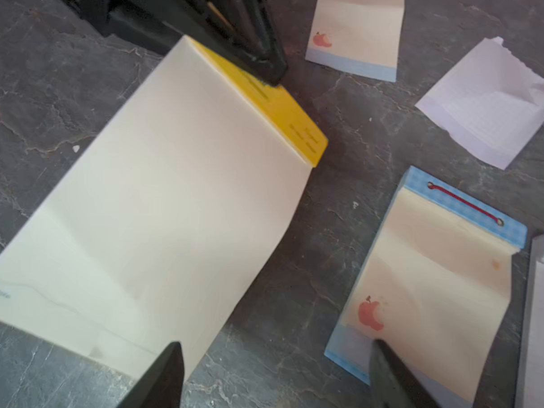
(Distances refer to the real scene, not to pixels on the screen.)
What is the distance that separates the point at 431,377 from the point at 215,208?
17.5 centimetres

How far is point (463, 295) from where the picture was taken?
0.687 feet

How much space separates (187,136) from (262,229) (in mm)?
56

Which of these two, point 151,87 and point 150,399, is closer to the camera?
point 150,399

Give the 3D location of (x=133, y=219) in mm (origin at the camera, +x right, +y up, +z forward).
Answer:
(-56, -5, 122)

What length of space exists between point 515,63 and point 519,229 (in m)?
0.174

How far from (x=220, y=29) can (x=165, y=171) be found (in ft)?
0.206

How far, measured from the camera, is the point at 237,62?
0.139 meters

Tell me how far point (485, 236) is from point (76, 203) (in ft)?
0.842

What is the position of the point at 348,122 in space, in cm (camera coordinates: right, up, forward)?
(6.9, 6.9, 27.2)

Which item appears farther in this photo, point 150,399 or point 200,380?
point 200,380

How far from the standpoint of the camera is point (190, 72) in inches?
5.21

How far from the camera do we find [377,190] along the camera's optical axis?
25.2 centimetres

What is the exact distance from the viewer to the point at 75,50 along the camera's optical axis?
0.296 m

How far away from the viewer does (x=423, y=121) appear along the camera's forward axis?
0.896 ft

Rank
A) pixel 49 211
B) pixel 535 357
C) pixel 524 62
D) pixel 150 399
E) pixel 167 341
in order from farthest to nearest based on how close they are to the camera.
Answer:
pixel 524 62 > pixel 535 357 > pixel 167 341 > pixel 49 211 > pixel 150 399

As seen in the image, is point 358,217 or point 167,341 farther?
point 358,217

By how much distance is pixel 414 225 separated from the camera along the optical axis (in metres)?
0.226

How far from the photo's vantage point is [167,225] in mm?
129

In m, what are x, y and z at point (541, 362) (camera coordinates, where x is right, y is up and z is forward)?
(0.181, -0.098, 0.207)

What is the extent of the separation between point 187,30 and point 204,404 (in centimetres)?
20.7

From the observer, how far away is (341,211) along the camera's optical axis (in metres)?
0.246

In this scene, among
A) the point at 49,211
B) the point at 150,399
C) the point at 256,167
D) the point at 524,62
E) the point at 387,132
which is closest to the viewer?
the point at 150,399
